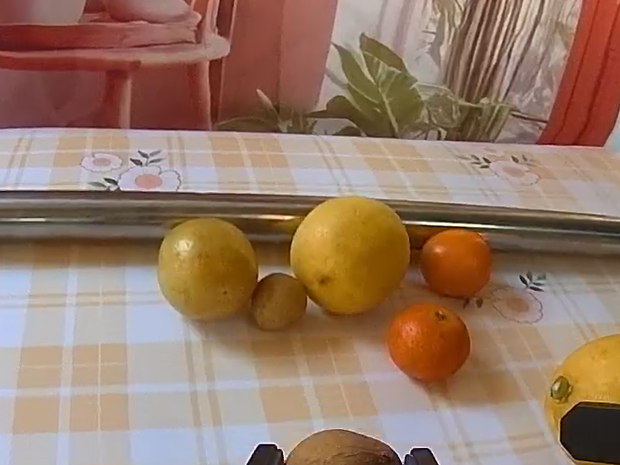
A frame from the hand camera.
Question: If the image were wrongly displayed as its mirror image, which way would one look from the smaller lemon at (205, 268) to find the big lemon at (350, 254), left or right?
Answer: Left

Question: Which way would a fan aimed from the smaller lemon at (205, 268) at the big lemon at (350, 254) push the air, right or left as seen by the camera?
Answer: Right

